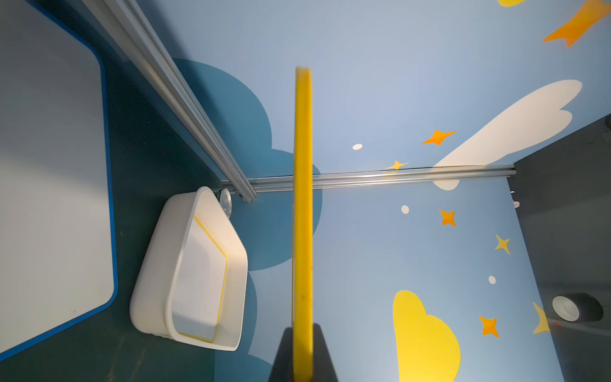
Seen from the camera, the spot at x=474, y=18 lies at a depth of 28 centimeters.
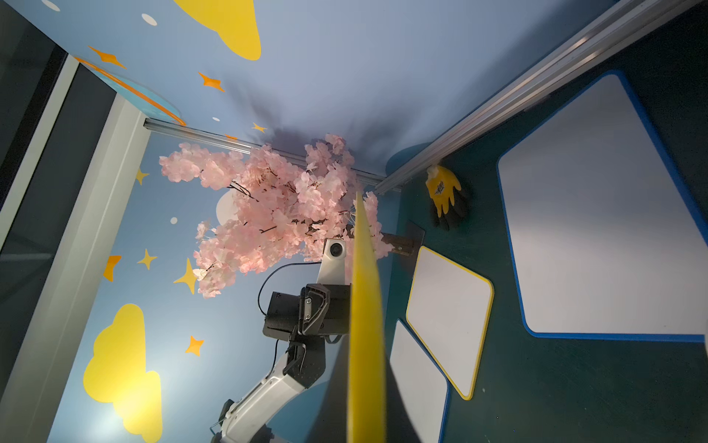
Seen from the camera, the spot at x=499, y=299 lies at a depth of 42 centimeters.
